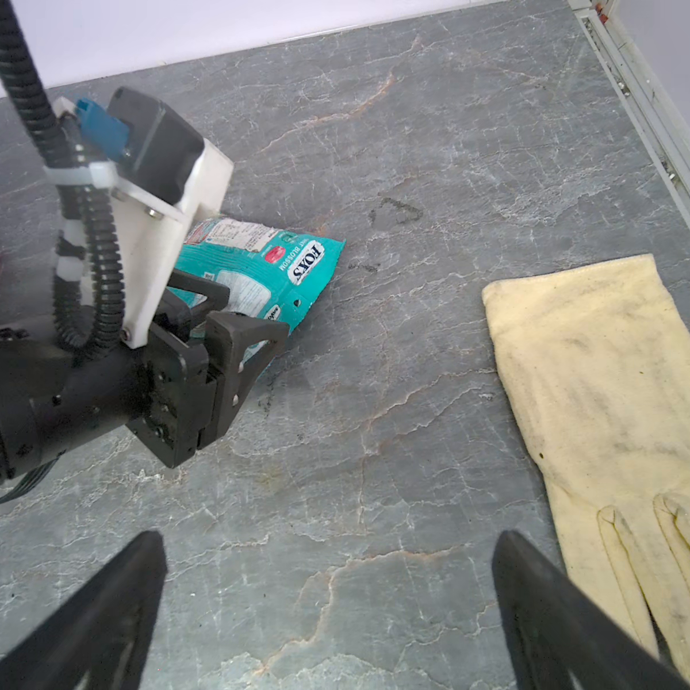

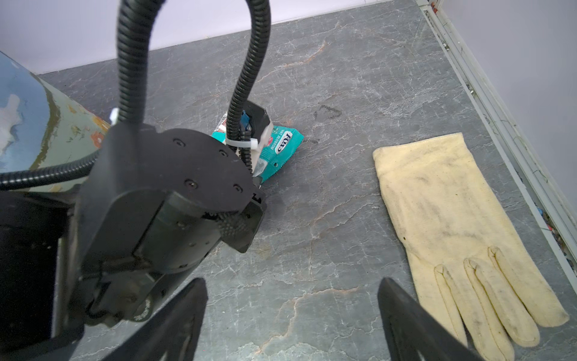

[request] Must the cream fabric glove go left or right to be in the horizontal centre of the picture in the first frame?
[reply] Left.
